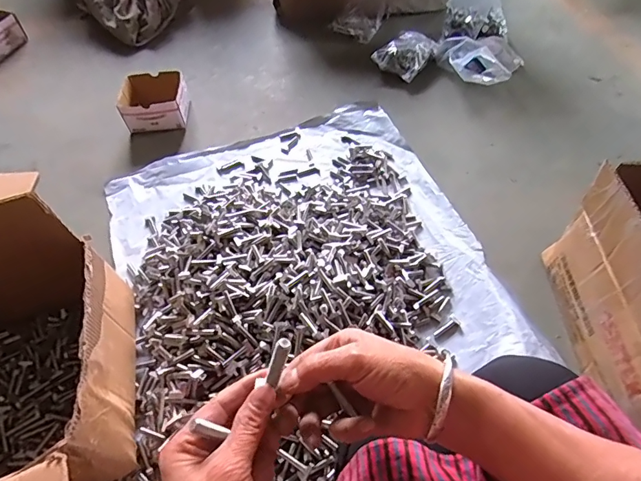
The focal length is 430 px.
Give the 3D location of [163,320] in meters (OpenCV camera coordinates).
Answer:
(-0.275, 0.140, 0.756)

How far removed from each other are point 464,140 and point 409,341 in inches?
22.69

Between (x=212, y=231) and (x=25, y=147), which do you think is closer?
(x=212, y=231)

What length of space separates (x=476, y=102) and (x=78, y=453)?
1.137 meters

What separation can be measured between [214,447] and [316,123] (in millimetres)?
959

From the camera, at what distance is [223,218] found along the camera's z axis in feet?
2.738

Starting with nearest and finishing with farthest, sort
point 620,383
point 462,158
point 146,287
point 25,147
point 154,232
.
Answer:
point 620,383 < point 146,287 < point 154,232 < point 462,158 < point 25,147

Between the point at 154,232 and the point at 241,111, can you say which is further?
the point at 241,111

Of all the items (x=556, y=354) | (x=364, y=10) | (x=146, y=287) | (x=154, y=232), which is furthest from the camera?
(x=364, y=10)

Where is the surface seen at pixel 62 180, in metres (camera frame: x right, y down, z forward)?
(-0.617, -0.145, 1.039)

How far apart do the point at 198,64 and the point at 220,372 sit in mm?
986

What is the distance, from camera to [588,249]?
2.230 feet

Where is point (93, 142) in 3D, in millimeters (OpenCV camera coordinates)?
(-589, -254, 1126)

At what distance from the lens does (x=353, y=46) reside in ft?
4.381

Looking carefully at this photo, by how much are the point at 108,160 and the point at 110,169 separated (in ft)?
0.127

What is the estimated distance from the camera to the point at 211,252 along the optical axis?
0.795m

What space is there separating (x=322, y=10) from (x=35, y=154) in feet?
3.041

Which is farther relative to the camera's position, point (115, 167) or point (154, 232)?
point (115, 167)

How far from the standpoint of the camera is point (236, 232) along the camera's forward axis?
2.663ft

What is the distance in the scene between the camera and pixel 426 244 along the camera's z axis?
869 millimetres

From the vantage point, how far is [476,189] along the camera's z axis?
3.248ft

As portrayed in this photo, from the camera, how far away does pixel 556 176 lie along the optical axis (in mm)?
927

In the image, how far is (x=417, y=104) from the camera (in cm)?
115.6
